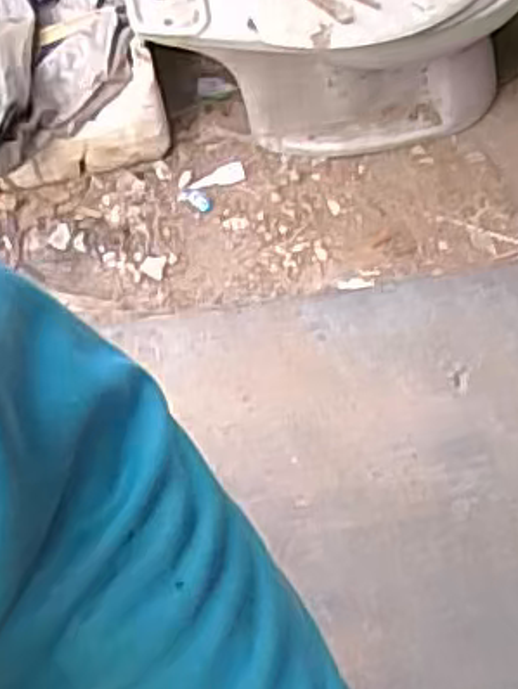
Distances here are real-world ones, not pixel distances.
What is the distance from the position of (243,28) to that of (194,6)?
8.1cm

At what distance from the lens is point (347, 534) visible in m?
1.33

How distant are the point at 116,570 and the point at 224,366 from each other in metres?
1.15

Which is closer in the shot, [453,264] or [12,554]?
[12,554]

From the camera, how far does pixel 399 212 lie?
1604mm

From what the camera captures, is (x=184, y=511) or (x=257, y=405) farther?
(x=257, y=405)

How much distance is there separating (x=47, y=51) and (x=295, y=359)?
2.127ft

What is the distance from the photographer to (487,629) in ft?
4.11

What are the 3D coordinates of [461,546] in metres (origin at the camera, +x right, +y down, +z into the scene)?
(0.262, 0.257, 1.303)

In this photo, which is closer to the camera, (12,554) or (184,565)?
(12,554)

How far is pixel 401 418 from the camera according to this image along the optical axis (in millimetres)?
1390

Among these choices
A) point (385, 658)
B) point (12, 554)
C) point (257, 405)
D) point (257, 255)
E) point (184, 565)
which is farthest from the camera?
point (257, 255)

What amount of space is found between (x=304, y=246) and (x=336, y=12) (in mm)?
425

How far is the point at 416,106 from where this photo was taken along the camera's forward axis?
1642mm

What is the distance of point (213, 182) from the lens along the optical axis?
1.68m

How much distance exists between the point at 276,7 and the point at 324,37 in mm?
96

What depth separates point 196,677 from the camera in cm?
29.7

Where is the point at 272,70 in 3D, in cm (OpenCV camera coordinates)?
(2.1, -44.1, 154.8)

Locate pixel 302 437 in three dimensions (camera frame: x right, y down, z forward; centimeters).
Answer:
(6.1, 12.6, 139.7)

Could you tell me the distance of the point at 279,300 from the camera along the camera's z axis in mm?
1525

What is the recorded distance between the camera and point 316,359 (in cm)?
143.7

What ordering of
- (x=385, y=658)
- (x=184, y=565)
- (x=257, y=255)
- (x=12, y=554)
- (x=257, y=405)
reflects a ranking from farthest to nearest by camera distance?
(x=257, y=255) → (x=257, y=405) → (x=385, y=658) → (x=184, y=565) → (x=12, y=554)
